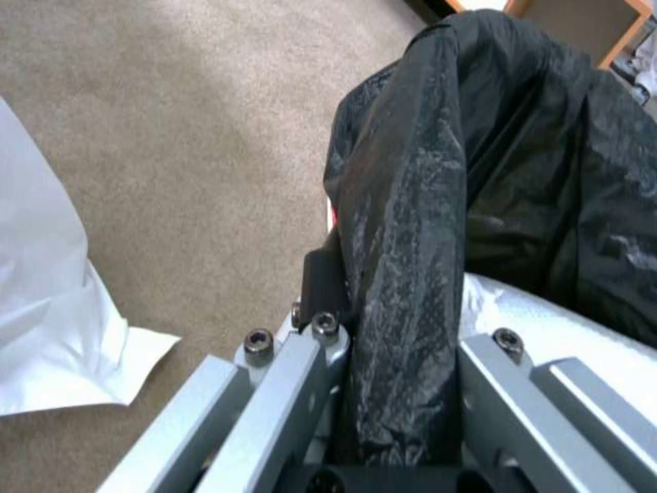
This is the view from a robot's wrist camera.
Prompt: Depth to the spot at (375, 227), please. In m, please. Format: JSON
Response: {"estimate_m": 0.096}

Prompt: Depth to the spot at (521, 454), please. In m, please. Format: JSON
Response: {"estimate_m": 0.065}

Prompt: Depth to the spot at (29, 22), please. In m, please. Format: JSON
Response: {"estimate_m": 0.578}

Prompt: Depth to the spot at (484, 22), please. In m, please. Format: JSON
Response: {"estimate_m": 0.139}

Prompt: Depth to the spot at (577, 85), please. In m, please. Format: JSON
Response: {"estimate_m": 0.162}

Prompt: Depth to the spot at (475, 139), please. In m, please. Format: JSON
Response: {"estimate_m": 0.166}

